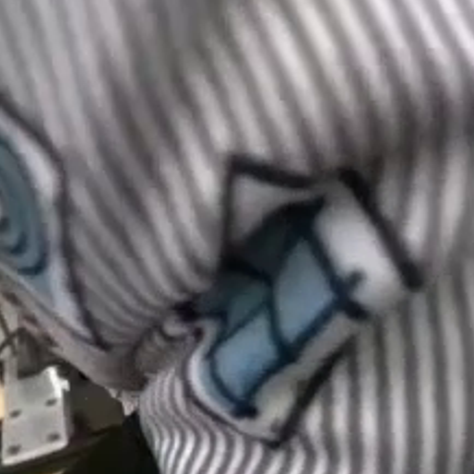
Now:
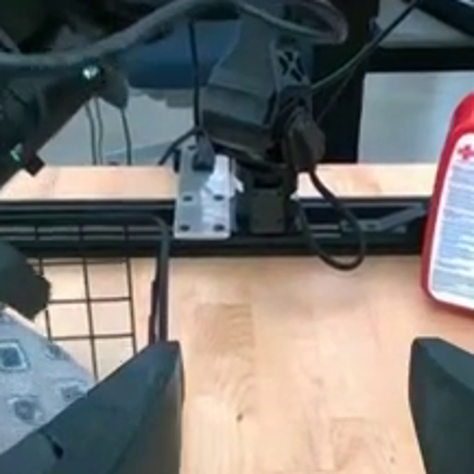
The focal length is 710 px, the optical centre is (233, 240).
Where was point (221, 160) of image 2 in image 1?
[47, 360]
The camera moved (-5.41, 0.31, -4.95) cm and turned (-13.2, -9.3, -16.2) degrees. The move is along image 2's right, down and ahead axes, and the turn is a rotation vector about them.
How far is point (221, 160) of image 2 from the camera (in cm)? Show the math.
In image 1: (47, 360)
Lens distortion: small
With the camera's turn undone = (47, 360) rotated by (13.2, 9.3, 16.2) degrees = (163, 157)
Disparity in x = 163 - 221 = -58 px
Pixels from centre = 163 - 233 = -70 px
Depth = (focal length · move right - pixels from centre · move ahead) / disparity = (710 · (-5.41) - (-70) · (-4.95)) / (-58) = (-3841.1 - 346.5) / (-58) = -4187.6 / (-58) = 72.2 cm
